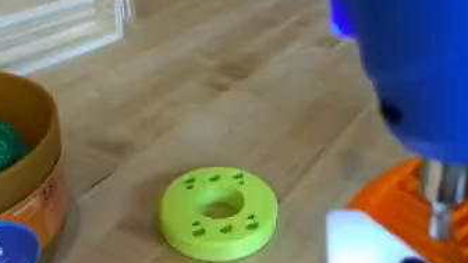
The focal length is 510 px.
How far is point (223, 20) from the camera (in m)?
0.72
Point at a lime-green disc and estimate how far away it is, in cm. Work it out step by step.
Position in the image: (217, 213)
Endpoints: (159, 214), (276, 214)
Size in the image = 276 - 159 = 117 px
Actual size ≈ 8.5 cm
Depth = focal length × actual size / size in the image = 510 × 8.5 / 117 = 37.1 cm
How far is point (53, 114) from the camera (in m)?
0.32
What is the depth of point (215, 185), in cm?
39.8
